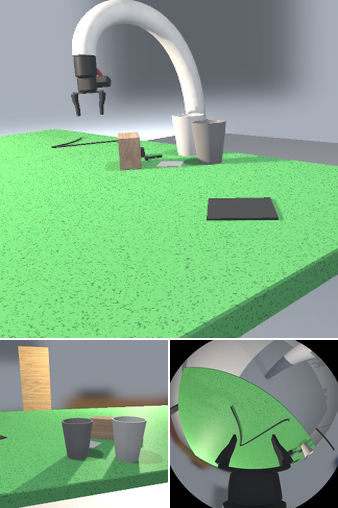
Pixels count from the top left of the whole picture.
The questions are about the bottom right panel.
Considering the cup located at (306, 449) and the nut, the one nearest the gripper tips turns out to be the nut.
